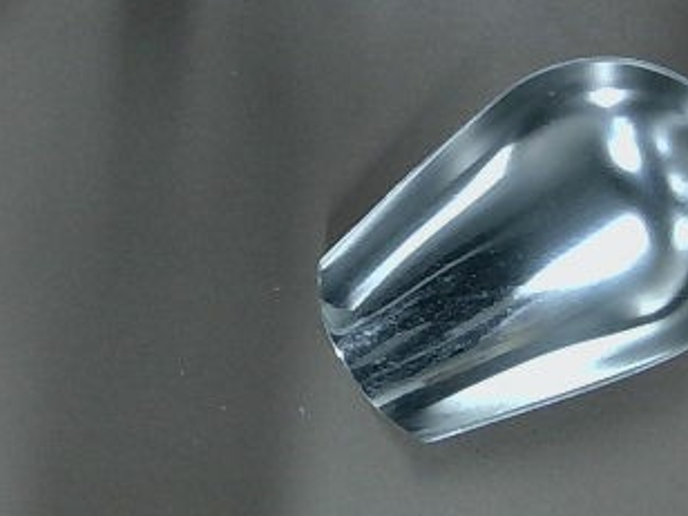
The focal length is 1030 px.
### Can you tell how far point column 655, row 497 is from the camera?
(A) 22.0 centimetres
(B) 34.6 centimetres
B

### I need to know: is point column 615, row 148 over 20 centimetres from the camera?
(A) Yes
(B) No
A

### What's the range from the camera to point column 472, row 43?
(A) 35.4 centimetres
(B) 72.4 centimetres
A

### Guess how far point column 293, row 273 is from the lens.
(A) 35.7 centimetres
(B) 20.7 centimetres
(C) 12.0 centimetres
A

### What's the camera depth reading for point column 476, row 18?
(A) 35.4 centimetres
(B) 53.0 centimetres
A

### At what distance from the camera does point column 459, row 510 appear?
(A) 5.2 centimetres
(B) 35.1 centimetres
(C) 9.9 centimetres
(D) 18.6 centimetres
B

